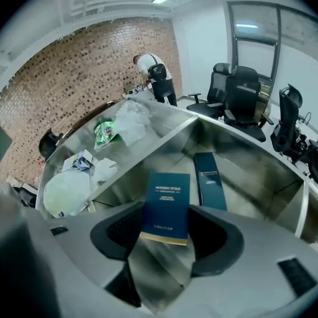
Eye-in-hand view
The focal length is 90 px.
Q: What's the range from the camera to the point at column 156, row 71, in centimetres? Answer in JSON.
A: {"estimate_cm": 102.7}
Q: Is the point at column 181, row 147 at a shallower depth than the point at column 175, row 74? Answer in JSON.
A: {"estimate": true}
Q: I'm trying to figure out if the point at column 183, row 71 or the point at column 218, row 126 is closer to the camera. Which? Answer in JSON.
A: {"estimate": "point at column 218, row 126"}
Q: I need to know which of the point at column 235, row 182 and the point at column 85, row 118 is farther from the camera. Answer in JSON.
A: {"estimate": "point at column 85, row 118"}
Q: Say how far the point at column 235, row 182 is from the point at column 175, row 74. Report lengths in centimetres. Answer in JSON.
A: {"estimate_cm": 296.2}
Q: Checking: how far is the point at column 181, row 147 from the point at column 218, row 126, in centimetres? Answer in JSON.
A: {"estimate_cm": 7.4}
